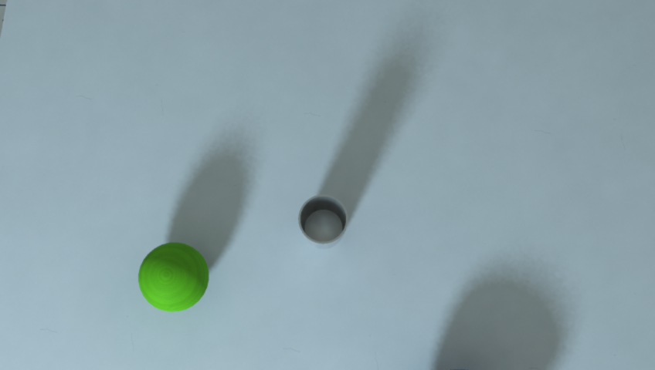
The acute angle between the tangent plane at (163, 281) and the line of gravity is 79°.
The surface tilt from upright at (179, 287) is 60°.
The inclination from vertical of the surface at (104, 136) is 90°.
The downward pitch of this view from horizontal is 79°.
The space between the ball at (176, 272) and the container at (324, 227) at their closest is 3 in.
